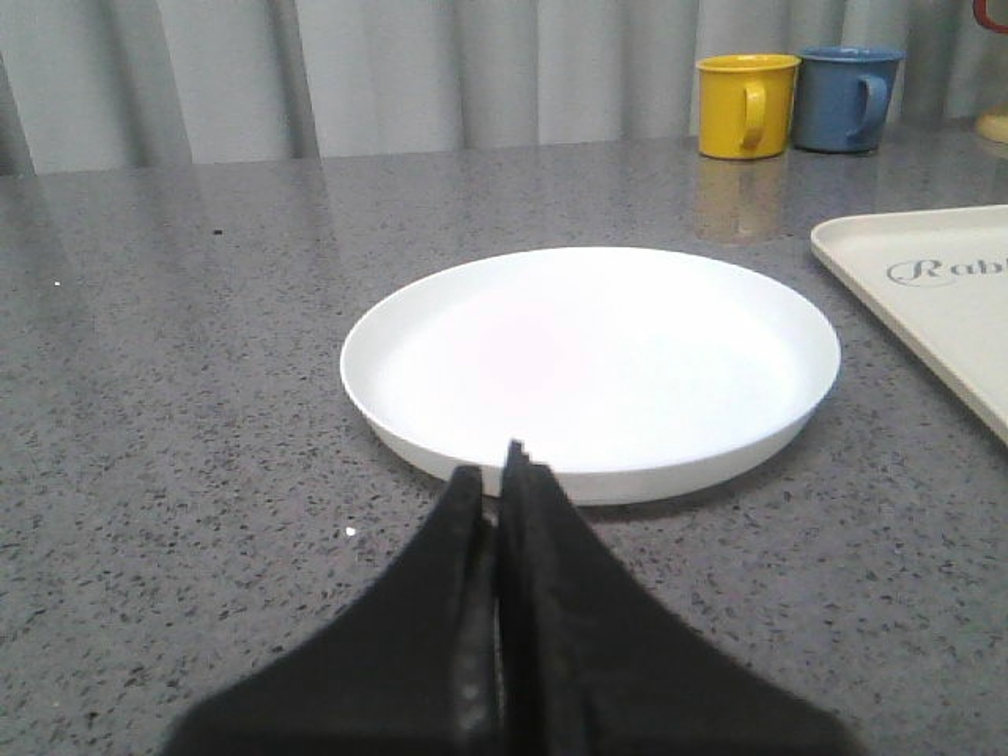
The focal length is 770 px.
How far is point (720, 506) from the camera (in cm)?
22.9
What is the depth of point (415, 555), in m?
0.090
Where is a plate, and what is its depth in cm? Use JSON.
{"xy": [591, 359], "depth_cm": 31.7}
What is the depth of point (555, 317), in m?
0.357
